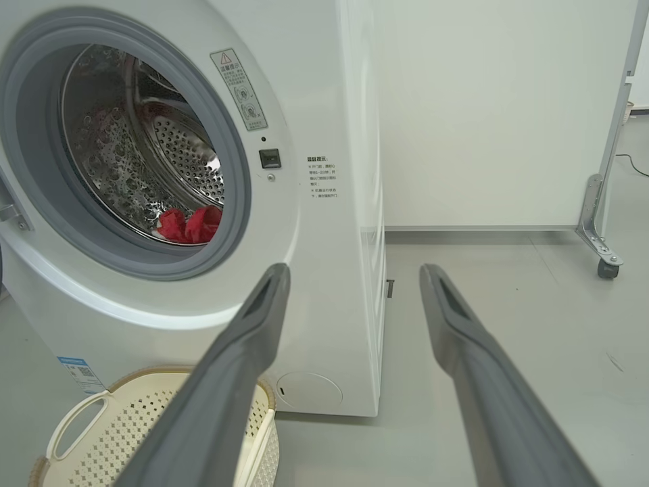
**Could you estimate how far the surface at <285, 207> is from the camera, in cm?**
40.0 centimeters

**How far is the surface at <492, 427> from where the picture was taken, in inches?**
2.3 inches

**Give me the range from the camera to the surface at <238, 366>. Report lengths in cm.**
7.3 centimeters

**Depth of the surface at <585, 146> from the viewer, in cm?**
79.9 centimeters

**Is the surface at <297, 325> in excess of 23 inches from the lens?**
no

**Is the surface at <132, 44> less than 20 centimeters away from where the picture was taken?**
no

